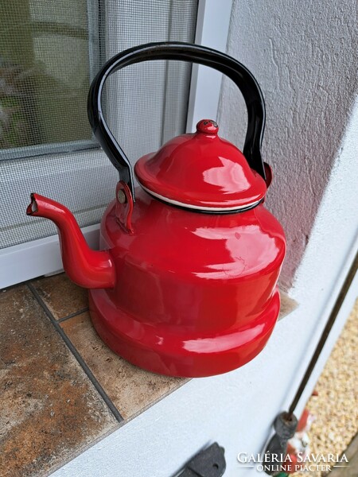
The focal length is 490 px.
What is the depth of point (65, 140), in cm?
51.9
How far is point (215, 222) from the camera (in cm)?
41.8
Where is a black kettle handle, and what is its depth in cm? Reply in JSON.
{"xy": [183, 56], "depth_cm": 44.1}
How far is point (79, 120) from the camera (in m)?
0.519
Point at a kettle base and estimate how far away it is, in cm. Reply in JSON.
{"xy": [180, 346], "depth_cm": 43.5}
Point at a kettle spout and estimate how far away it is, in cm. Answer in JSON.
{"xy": [75, 246], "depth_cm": 42.0}
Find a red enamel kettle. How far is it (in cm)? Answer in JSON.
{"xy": [182, 238], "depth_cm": 41.4}
